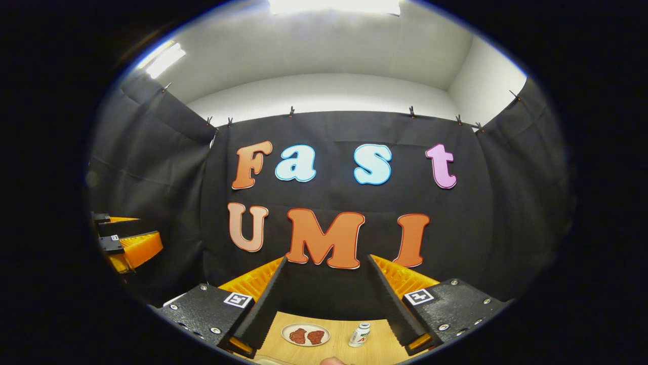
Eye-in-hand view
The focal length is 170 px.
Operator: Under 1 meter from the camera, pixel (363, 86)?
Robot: No.
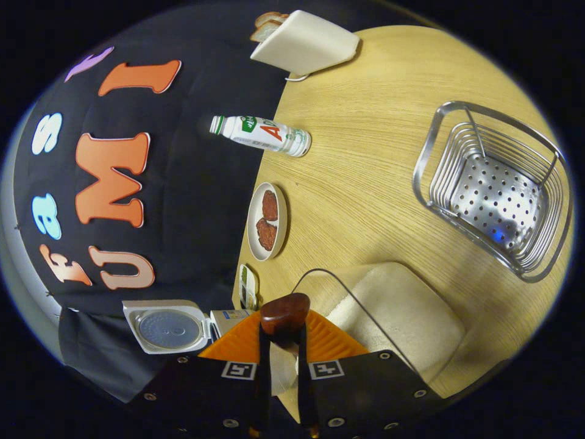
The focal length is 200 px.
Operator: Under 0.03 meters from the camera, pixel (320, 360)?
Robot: No.
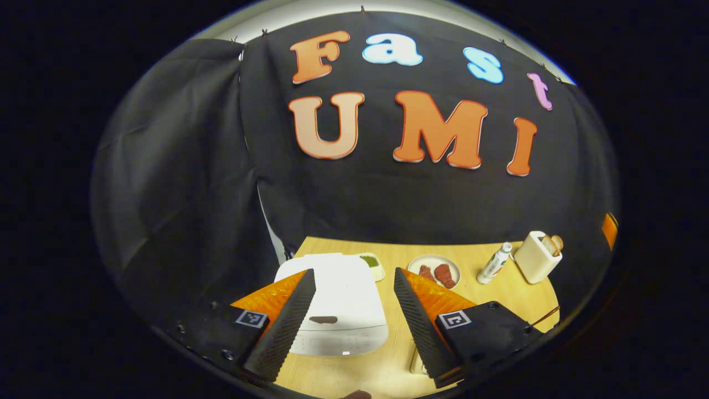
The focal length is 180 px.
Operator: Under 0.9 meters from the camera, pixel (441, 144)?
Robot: Yes.
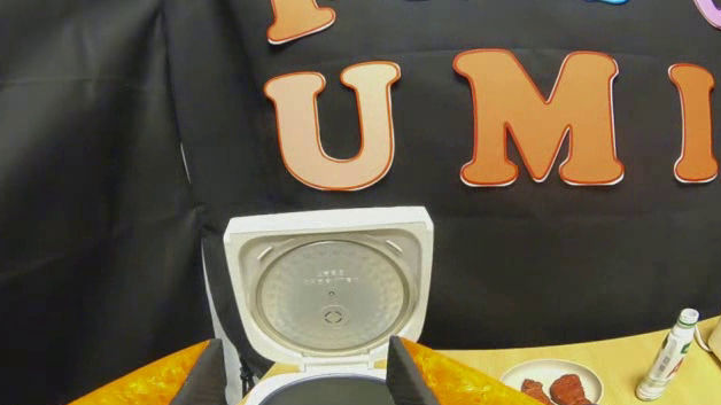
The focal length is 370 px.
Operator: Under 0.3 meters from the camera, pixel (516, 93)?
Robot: No.
